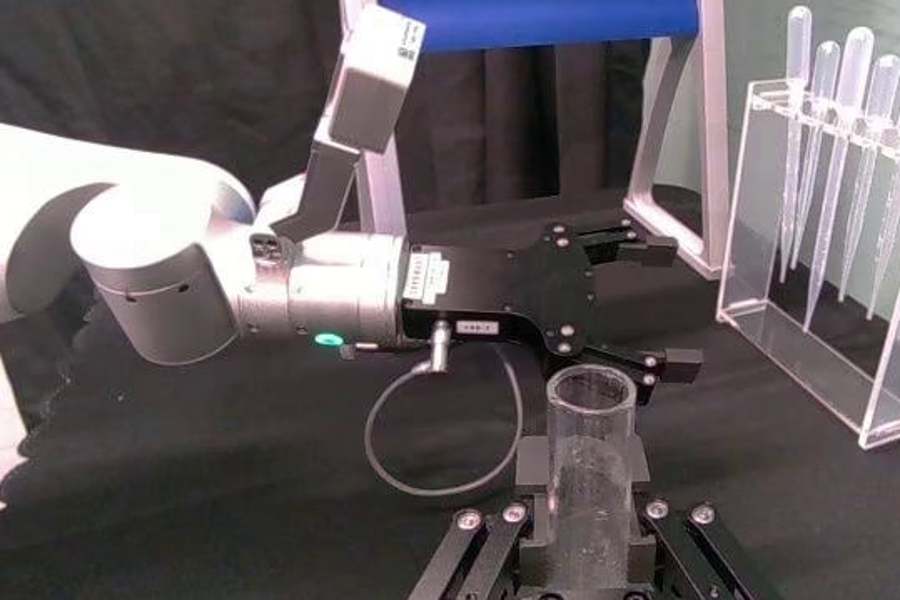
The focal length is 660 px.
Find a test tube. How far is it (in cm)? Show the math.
Position in the image: (591, 396)
Opposite edges: (550, 477), (630, 477)
Span in pixels = 630 − 550 = 80 px
Physical span ≈ 1.7 cm
Depth = focal length × physical span / span in pixels = 660 × 1.7 / 80 = 14.0 cm
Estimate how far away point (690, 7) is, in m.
0.544
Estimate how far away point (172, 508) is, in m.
0.366
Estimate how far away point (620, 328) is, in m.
0.524
